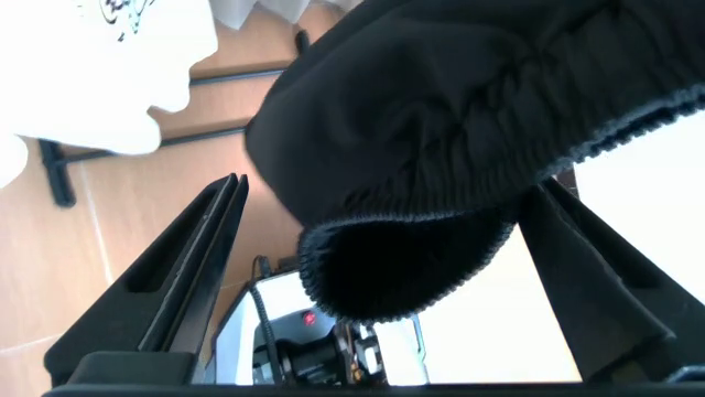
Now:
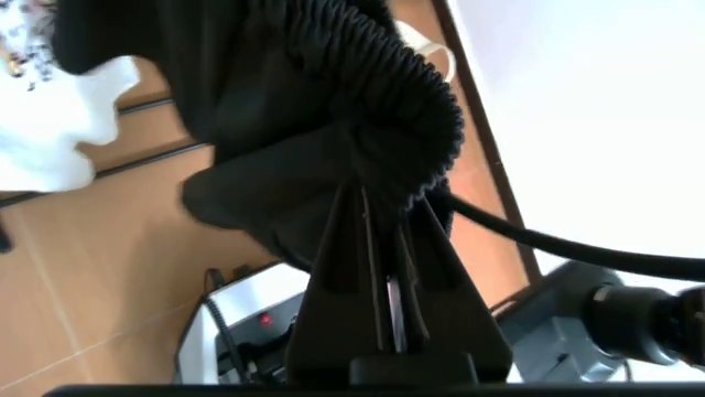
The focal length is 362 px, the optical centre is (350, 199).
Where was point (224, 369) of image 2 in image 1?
[258, 362]
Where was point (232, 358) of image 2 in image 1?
[269, 353]
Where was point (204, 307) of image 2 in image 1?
[248, 294]
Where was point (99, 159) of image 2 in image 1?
[166, 127]
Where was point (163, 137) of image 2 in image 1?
[226, 113]
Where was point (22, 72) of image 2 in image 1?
[115, 19]
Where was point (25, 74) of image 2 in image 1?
[117, 22]
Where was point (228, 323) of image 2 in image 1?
[270, 316]
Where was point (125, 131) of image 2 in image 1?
[193, 103]
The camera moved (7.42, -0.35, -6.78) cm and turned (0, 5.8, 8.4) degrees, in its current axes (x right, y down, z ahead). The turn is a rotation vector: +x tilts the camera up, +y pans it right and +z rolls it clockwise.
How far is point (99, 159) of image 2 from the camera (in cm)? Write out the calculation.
In image 1: (166, 127)
Lens distortion: small
Corrected for the turn = (166, 127) rotated by (0, -5.8, -8.4) degrees = (108, 155)
Parallax in x = 108 - 99 = 9 px, too small to triangulate
Depth by eye ≈ 105.8 cm
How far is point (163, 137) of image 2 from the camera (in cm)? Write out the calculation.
In image 1: (226, 113)
Lens distortion: small
Corrected for the turn = (226, 113) rotated by (0, -5.8, -8.4) degrees = (172, 132)
Parallax in x = 172 - 163 = 9 px, too small to triangulate
Depth by eye ≈ 112.9 cm
